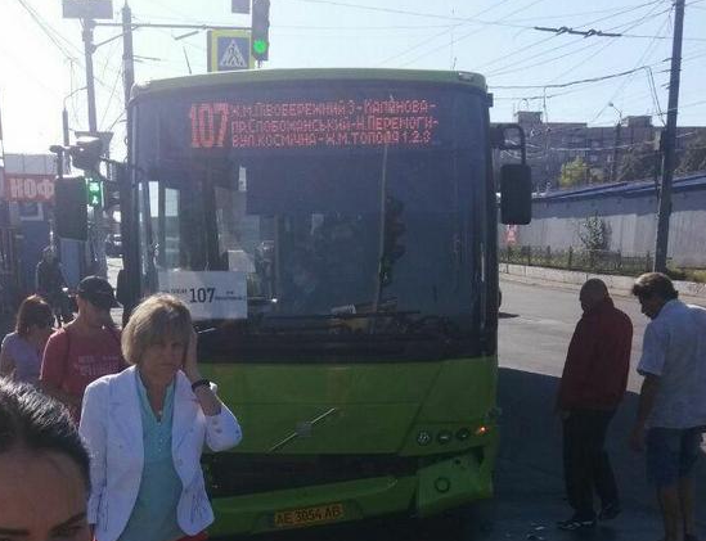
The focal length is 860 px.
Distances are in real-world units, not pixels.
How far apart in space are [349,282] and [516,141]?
170 cm

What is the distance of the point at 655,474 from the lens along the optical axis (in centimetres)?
580

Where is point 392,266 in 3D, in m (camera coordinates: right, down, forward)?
(0.27, -0.03, 5.78)

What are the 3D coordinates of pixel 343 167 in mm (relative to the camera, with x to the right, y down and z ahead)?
(-61, -693, 5829)

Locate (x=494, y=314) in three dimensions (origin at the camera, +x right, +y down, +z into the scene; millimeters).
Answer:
(981, 303, 5951)

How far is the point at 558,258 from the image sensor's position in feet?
150

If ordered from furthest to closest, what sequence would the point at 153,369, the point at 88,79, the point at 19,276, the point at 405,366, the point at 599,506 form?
the point at 88,79
the point at 19,276
the point at 599,506
the point at 405,366
the point at 153,369

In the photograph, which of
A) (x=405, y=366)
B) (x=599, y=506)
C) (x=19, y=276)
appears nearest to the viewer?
(x=405, y=366)

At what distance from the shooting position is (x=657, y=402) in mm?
5796

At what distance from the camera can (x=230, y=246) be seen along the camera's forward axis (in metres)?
5.82

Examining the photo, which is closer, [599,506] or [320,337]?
[320,337]

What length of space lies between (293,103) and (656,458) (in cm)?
345

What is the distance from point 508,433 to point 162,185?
5.59 metres

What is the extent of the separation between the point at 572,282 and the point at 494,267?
35509mm

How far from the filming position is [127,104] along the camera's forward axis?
6151mm

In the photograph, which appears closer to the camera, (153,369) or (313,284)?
(153,369)

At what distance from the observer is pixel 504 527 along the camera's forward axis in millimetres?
6505

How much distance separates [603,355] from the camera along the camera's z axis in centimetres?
638

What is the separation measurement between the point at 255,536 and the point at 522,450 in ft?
12.4

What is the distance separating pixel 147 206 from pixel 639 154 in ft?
252

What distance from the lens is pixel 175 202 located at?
5.94 metres

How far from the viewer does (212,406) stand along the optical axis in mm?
3605

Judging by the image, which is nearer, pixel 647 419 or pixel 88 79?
pixel 647 419
